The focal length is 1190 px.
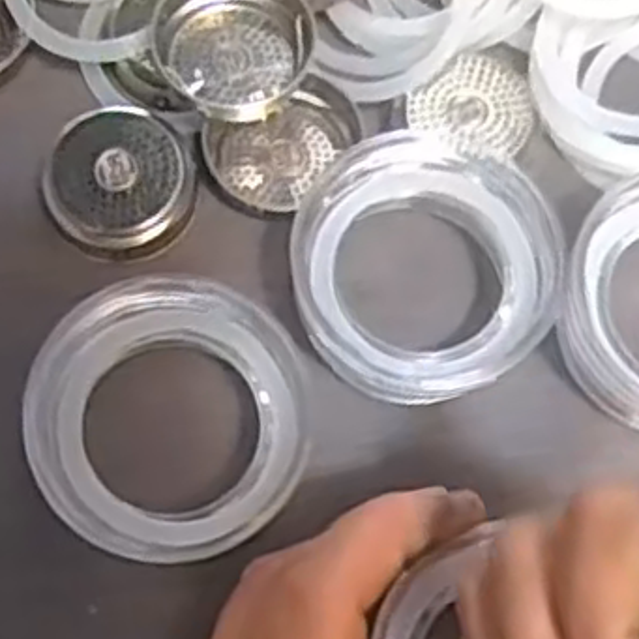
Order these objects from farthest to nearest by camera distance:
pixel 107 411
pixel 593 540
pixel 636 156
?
pixel 636 156 → pixel 107 411 → pixel 593 540

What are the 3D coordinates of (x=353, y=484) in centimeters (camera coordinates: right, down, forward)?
(0.9, 4.3, 31.8)

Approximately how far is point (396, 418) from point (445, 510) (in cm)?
6.5

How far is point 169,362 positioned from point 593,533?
150 millimetres

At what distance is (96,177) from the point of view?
0.323 m

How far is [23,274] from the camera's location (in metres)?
0.337

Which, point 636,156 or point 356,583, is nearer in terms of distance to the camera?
point 356,583

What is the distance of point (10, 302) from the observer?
334mm

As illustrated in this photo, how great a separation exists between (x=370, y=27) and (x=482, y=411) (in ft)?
0.391

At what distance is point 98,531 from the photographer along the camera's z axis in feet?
0.926

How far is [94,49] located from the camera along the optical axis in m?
0.344

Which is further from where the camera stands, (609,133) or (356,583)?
(609,133)

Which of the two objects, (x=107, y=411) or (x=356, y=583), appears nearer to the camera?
(x=356, y=583)

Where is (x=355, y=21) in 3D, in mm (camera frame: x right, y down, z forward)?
(11, -90, 357)

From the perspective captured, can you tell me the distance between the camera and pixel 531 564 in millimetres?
214

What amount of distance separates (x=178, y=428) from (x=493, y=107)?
0.418 feet

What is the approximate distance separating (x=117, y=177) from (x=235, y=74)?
48mm

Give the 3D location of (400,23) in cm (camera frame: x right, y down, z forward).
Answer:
(2.4, -8.9, 35.5)

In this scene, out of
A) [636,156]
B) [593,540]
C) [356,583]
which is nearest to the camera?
[593,540]

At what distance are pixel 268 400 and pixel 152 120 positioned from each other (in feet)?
0.291

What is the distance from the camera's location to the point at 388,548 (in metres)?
0.247

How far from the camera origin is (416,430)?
32.5 cm

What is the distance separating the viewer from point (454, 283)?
0.338 meters
